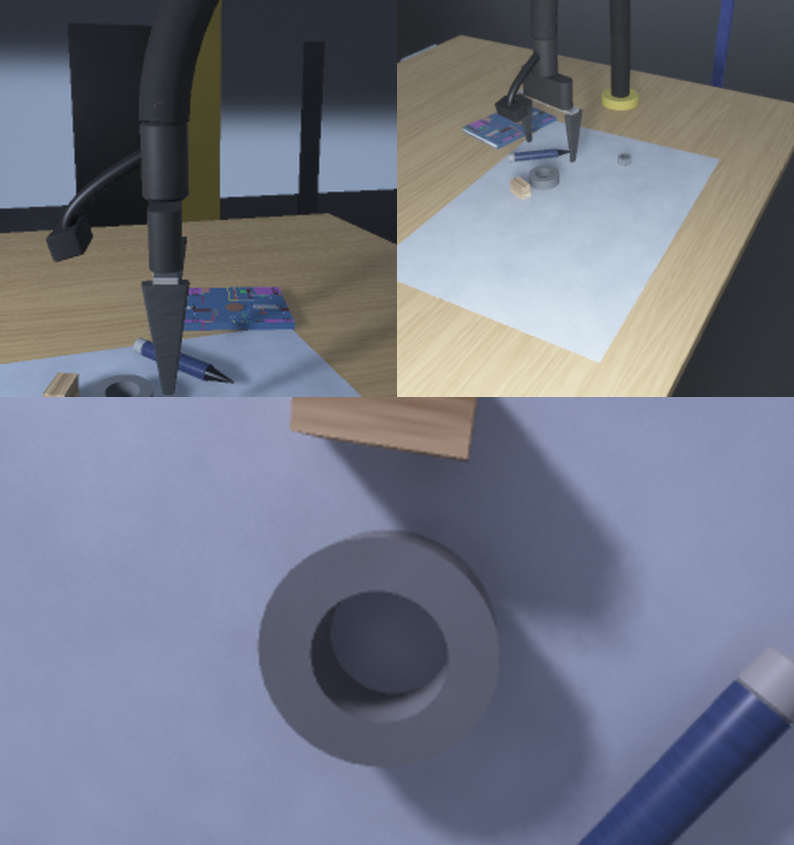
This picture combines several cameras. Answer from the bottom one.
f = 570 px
Give the depth of the marker @ (x=661, y=805) relative to the camera. Tell me briefly. Roughly 137 mm from the viewpoint.
I need the actual distance from the marker @ (x=661, y=805) to the point at (x=775, y=638), not the on-screen one. Tell me briefly. I get 54 mm.
The point at (x=612, y=664) to the point at (x=62, y=805), how far? Tell me briefly. I'd say 160 mm.
Determine whether the point at (x=775, y=638) is positioned at a distance of less than 80 mm from the camera. No.
Tell me the distance from the viewpoint to the point at (x=612, y=664). Tell me briefly. Its depth is about 146 mm.
Say which is more distant from the camera: the point at (x=490, y=417) or the point at (x=62, y=805). Tell me briefly. The point at (x=62, y=805) is the more distant one.
